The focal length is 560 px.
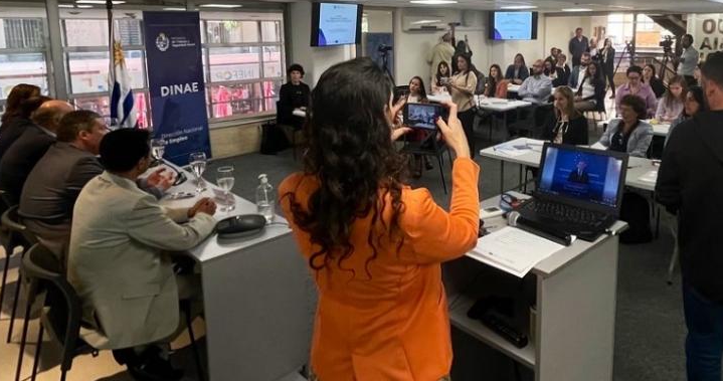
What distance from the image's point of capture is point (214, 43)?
7.96 m

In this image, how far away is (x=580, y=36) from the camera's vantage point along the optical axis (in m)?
12.4

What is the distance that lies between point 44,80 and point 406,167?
6.66 meters

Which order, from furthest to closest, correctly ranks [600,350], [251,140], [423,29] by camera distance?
[423,29]
[251,140]
[600,350]

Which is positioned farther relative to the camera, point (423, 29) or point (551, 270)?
point (423, 29)

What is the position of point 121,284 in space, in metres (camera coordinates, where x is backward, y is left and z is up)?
(-2.35, 0.99, -0.39)

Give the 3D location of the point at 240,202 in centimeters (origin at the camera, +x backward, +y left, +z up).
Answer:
(-307, 65, -6)

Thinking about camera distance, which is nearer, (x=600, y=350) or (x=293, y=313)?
(x=600, y=350)

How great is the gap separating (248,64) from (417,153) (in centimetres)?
366

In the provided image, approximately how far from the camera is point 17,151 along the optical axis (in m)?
3.31

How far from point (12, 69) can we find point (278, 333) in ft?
17.8

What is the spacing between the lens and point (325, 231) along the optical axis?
118cm

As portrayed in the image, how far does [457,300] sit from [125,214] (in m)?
1.34

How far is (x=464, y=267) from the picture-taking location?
2.11 m

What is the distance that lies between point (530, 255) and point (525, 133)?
693 cm

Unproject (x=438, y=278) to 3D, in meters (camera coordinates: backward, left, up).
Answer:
(-1.36, -0.19, -0.21)

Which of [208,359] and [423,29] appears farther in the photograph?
[423,29]

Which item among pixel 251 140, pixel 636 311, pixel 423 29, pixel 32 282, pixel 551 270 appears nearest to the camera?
pixel 551 270

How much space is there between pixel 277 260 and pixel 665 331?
2224 millimetres

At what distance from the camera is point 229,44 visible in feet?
26.4

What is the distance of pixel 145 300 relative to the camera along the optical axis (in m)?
2.39

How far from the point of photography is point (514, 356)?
178 cm

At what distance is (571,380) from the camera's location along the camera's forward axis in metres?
1.89
